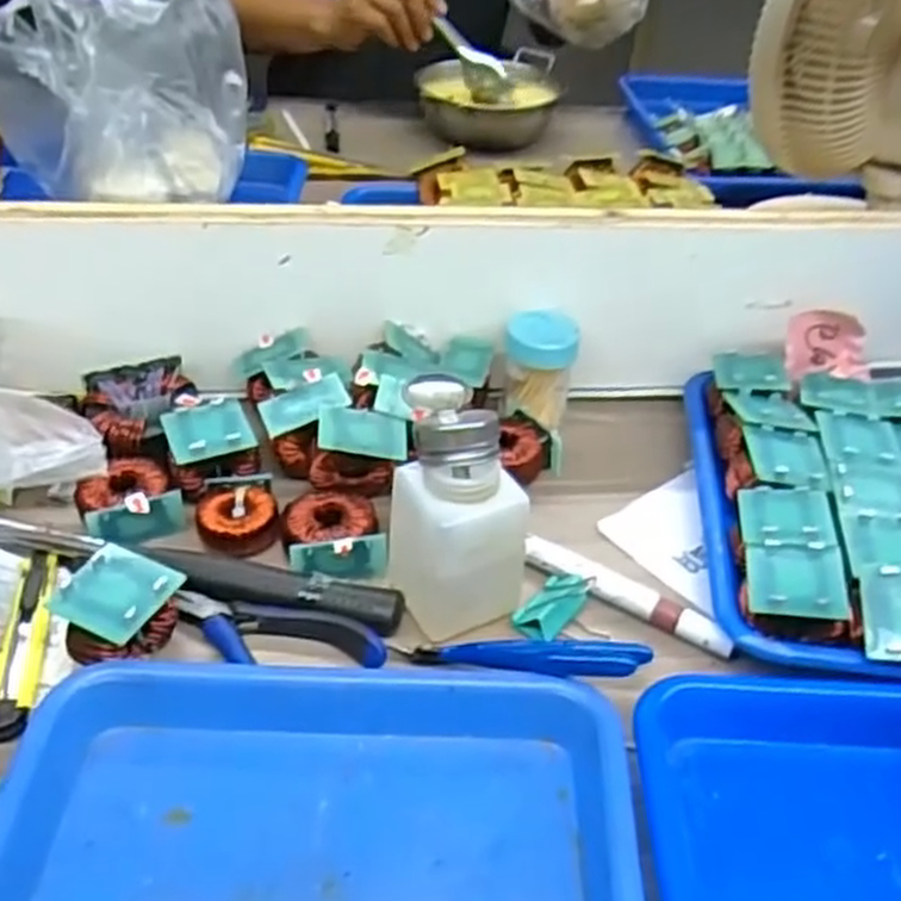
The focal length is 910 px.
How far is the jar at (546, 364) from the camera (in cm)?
58.8
